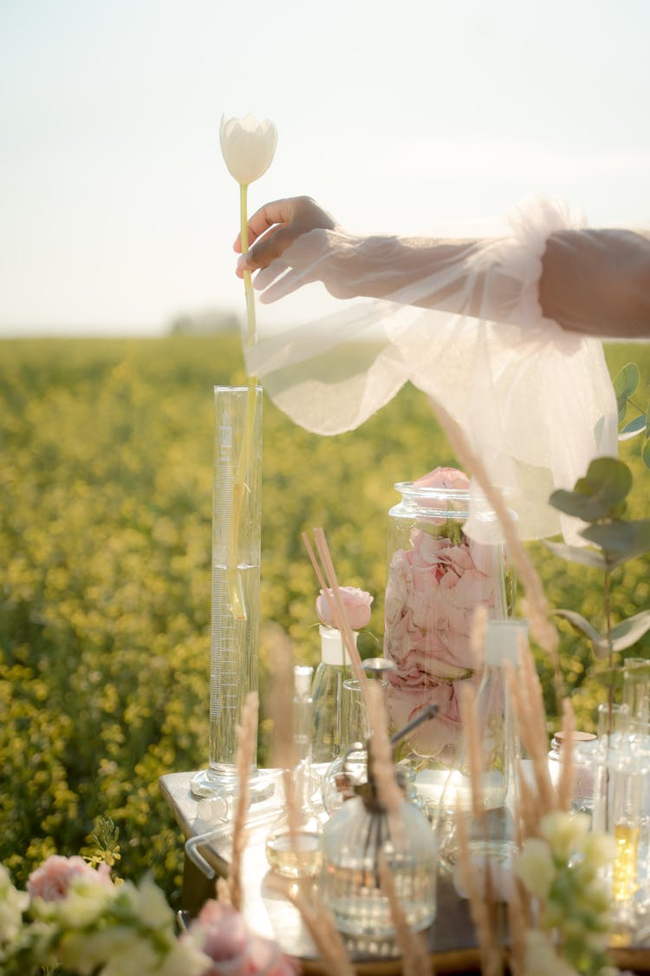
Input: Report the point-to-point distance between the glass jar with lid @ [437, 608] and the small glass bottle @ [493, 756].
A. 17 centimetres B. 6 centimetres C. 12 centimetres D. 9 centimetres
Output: C
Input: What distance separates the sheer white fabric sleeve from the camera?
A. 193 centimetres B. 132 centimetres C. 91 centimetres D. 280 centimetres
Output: B
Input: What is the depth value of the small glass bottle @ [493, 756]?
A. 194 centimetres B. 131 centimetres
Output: B
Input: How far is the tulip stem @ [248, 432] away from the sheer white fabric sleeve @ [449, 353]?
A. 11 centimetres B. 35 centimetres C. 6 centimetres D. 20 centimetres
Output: D
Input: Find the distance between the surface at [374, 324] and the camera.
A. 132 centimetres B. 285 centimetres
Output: A
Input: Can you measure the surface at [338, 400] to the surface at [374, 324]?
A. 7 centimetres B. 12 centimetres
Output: A
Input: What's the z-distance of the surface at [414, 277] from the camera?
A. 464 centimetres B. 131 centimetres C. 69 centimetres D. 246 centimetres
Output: B
